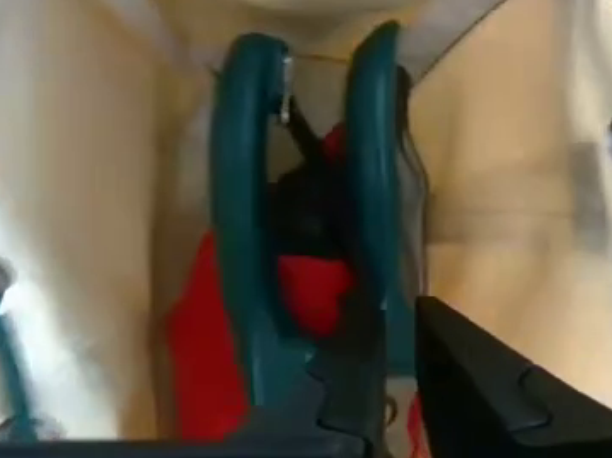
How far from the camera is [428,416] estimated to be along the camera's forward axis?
3.64 inches

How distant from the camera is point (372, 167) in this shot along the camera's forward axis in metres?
0.086

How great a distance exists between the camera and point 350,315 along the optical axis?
95 mm

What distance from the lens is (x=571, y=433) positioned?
0.055 m

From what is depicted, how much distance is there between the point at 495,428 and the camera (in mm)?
61

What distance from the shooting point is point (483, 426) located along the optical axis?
2.58 inches

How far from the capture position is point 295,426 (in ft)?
0.198

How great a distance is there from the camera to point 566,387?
0.216 ft

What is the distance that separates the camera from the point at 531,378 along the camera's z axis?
0.225ft
